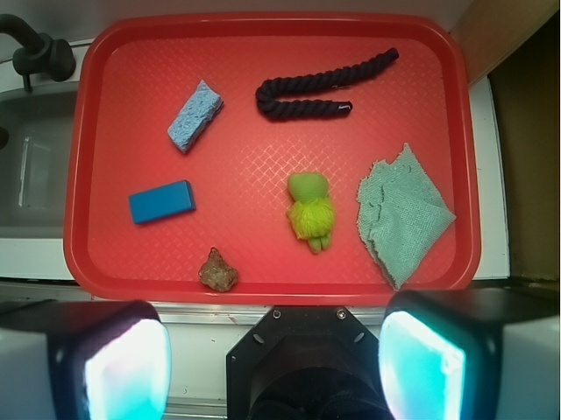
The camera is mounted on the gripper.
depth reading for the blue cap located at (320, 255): Not in view.
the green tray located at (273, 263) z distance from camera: Not in view.
